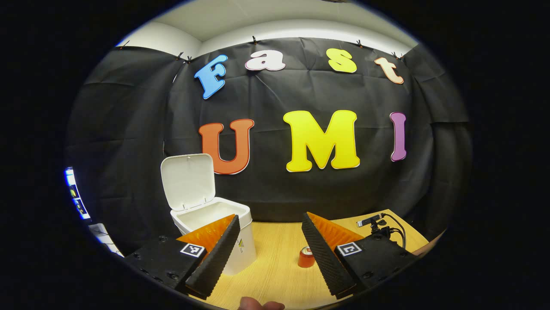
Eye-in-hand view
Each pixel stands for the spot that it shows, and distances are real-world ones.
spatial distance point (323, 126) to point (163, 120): 968 mm
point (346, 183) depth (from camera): 593 mm
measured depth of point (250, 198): 671 mm
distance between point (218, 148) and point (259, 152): 220 mm
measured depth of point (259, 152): 644 mm
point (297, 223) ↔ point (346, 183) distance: 361 mm
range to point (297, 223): 676 mm
